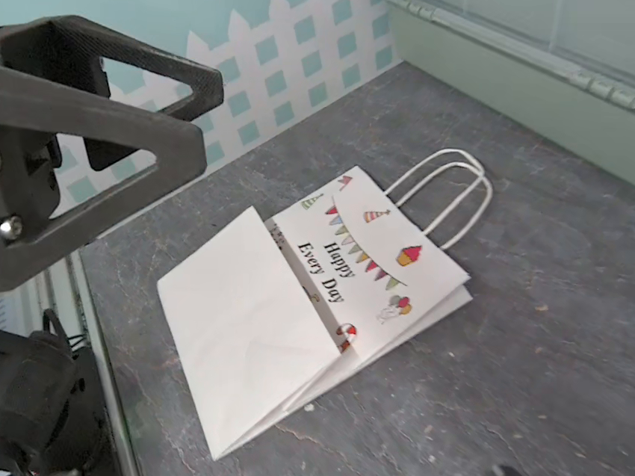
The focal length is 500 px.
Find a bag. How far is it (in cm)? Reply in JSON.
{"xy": [302, 292], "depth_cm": 47.8}
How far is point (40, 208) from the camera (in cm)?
17.2
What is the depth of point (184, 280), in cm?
56.4
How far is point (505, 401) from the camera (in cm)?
40.7
